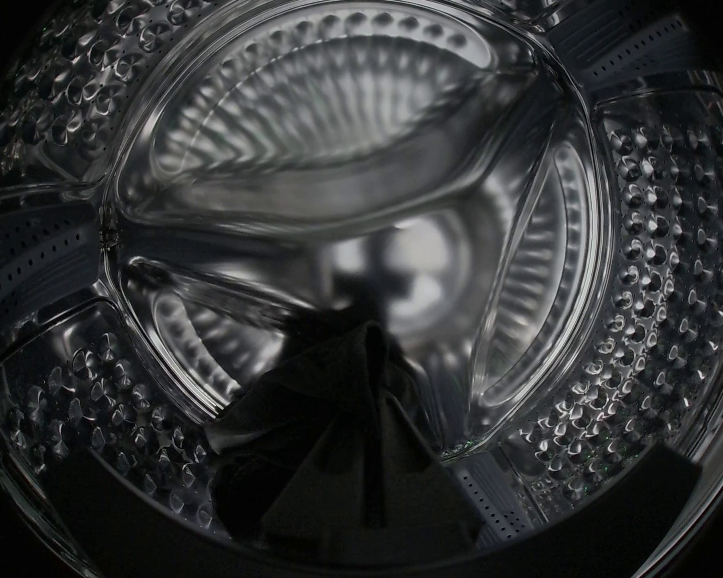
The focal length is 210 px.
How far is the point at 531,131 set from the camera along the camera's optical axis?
9.4 centimetres

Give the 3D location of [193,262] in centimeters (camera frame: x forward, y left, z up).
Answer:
(11.2, 10.8, 1.7)

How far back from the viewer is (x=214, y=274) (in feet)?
0.375

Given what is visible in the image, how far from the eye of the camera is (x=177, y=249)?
0.109 meters

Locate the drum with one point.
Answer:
[672, 243]

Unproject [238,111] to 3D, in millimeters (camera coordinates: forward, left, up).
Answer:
(90, 75, 107)

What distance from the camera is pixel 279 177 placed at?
0.104 meters

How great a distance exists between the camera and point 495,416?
19.1 centimetres

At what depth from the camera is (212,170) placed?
101mm

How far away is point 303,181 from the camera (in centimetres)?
10.3

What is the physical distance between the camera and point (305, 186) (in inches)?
4.09
